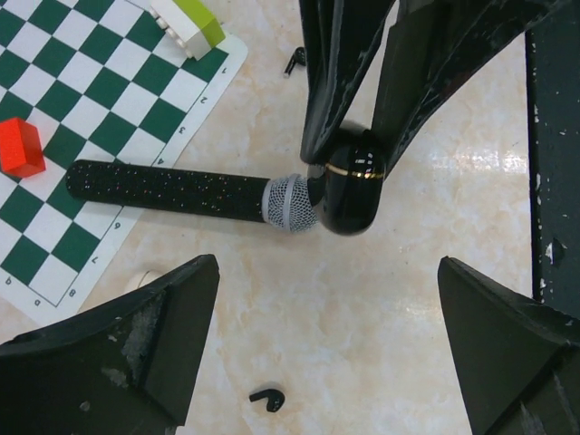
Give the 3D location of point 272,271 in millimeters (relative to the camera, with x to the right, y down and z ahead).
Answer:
(-15, 49, 359)

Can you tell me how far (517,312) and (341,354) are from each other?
0.265 metres

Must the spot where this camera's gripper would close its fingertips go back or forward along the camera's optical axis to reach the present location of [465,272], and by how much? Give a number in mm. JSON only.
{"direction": "back", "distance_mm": 27}

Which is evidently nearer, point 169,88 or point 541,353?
point 541,353

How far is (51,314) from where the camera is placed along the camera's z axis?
386 mm

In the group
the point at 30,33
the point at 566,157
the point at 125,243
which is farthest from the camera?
the point at 30,33

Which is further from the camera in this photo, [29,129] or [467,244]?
[29,129]

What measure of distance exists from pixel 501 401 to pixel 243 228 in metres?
0.298

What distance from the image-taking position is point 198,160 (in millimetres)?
390

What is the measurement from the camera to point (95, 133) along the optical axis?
41.2 centimetres

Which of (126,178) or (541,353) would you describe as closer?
(541,353)

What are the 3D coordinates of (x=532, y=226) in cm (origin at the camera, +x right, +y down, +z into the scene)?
(21.7, 0.8, 33.1)

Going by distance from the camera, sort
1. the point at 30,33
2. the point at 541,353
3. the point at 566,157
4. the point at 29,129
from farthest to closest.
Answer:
the point at 30,33, the point at 29,129, the point at 566,157, the point at 541,353

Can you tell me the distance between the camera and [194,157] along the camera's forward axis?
15.42 inches

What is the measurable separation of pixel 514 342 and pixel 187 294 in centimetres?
9.0

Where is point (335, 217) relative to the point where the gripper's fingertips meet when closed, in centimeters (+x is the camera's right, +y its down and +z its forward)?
(0.4, -1.9, 0.1)

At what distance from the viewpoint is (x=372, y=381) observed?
32.8cm

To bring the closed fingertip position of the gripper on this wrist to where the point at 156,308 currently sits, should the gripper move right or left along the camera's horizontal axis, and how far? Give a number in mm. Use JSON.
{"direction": "left", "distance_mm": 47}

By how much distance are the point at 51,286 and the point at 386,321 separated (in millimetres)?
317

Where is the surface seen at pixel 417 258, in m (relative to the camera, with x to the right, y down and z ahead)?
(0.113, 0.037, 0.339)

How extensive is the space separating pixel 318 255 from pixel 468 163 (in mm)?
162

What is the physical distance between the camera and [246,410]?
13.44 inches

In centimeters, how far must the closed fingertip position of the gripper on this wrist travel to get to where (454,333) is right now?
5.1

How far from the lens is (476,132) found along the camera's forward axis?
350 mm

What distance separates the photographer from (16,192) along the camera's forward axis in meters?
0.415

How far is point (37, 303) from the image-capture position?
0.391 meters

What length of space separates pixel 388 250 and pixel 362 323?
0.068 meters
